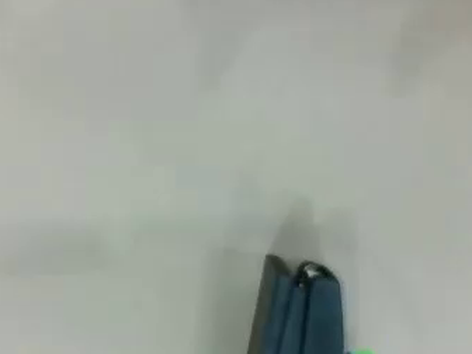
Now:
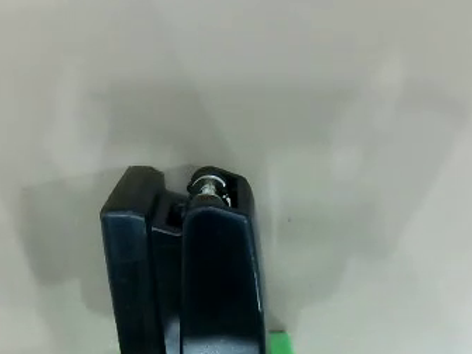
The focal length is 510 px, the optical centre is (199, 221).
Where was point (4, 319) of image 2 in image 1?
[184, 322]
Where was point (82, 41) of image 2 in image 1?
[298, 193]
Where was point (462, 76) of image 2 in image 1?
[466, 267]
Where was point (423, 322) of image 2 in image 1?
out of view
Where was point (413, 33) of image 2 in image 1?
[449, 240]
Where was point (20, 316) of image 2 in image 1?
[195, 323]
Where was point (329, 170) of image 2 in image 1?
[388, 296]
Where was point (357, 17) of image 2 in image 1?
[426, 225]
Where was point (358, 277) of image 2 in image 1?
out of view
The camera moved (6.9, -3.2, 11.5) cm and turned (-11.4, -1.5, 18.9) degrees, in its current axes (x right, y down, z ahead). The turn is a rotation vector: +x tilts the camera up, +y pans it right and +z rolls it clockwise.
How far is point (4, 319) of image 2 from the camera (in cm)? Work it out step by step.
Match in image 1: (184, 322)
Lens distortion: too large to triangulate
Estimated depth: about 15.1 cm
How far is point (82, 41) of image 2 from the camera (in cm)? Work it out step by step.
Match in image 1: (298, 193)
Lens distortion: too large to triangulate
Estimated depth: about 12.1 cm
